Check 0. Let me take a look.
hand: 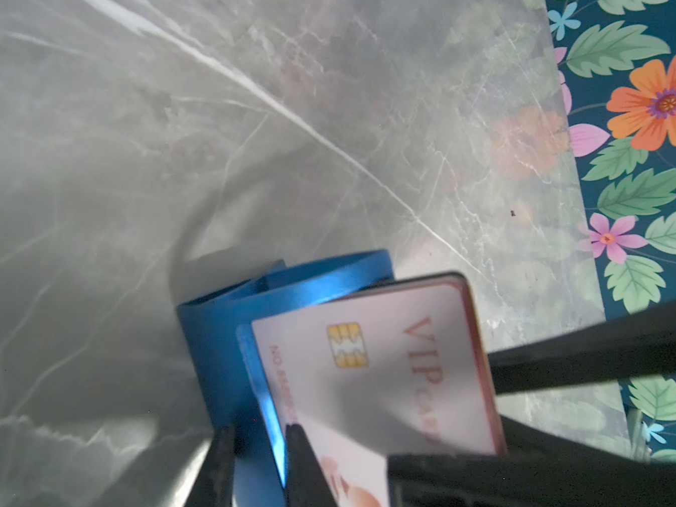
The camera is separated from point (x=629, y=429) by 535 mm.
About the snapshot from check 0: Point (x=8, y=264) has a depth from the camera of 64 mm.
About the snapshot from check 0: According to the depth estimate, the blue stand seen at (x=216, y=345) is 89 mm from the camera.
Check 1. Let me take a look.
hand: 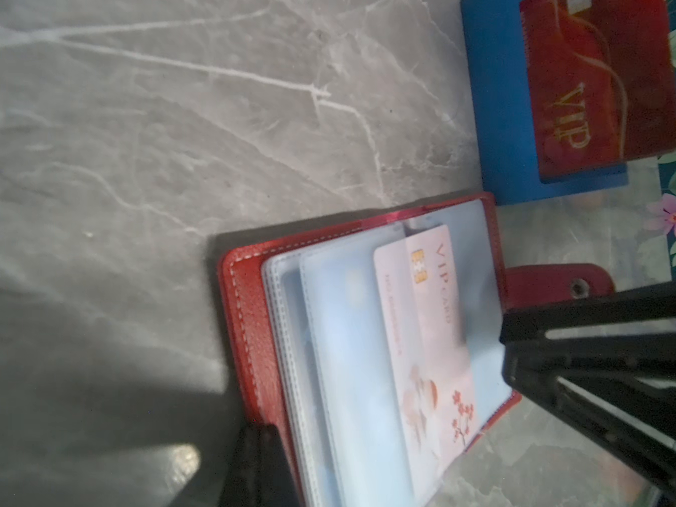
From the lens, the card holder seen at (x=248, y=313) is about 91 mm away.
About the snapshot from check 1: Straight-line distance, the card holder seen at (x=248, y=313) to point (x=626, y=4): 217 mm.
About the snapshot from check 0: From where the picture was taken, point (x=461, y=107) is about 244 mm away.
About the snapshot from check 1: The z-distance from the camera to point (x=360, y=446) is 116 mm.
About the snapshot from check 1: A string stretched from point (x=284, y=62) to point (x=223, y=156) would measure 41 mm.
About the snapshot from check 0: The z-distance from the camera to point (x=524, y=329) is 290 mm.
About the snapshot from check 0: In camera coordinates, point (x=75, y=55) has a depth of 77 mm.
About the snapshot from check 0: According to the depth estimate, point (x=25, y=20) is 69 mm from the camera.
